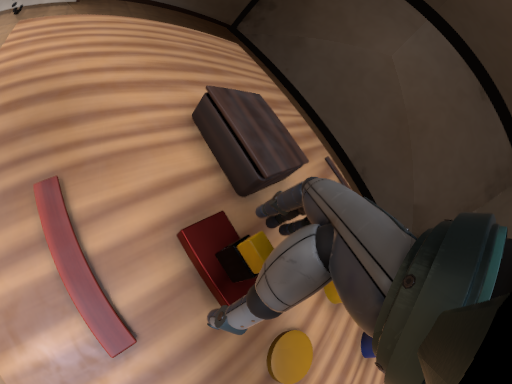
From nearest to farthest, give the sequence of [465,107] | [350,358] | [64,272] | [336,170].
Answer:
[64,272]
[350,358]
[336,170]
[465,107]

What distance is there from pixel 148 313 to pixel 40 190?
0.153 meters

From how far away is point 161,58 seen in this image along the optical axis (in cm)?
32.2

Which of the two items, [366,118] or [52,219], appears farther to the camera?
[366,118]

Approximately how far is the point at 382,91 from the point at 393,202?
2.100 meters

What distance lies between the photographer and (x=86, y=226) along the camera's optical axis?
0.447 ft

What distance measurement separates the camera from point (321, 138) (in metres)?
3.042

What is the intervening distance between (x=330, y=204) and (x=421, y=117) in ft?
13.038

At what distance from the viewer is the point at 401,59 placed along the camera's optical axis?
236.1 centimetres

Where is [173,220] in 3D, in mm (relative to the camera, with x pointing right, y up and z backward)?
(-88, -30, -200)

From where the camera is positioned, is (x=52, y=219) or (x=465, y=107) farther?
(x=465, y=107)

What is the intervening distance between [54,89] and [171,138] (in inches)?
8.01

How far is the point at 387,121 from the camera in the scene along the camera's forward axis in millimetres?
2936

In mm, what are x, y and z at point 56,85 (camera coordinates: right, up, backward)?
(-281, 150, -152)

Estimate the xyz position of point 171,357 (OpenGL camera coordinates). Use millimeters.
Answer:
(-76, -149, -125)

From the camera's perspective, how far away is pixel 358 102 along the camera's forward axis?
316.2 cm

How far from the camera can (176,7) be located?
2.463 m

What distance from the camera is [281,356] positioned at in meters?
0.177

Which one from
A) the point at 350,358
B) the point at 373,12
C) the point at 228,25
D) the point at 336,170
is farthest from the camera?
the point at 228,25

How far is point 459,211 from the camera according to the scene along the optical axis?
2.369 metres

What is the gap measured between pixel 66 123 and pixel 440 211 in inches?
176.78

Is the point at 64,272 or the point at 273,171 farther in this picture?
the point at 273,171

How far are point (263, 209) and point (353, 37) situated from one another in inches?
171.01
